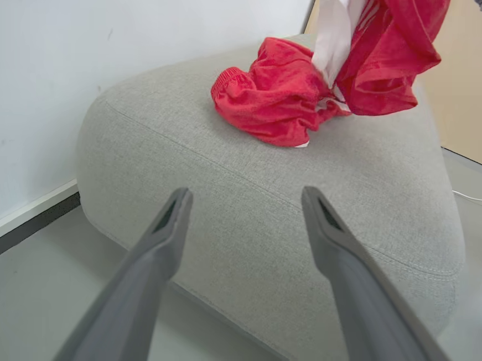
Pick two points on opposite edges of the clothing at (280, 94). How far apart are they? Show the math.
True size ≈ 11.6 cm
Edge pixels: (235, 126), (316, 70)
Size in pixels = sqrt((316 - 235)^2 + (126 - 70)^2) = 98 px
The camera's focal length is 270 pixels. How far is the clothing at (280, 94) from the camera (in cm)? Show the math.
Depth = focal length * true size / size in pixels = 270 * 11.6 / 98 = 32.0 cm
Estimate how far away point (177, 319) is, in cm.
46.7
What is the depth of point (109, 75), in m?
0.531
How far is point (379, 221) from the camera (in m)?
0.293
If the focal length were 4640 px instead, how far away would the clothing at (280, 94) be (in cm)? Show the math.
Depth = focal length * true size / size in pixels = 4640 * 11.6 / 98 = 549.2 cm
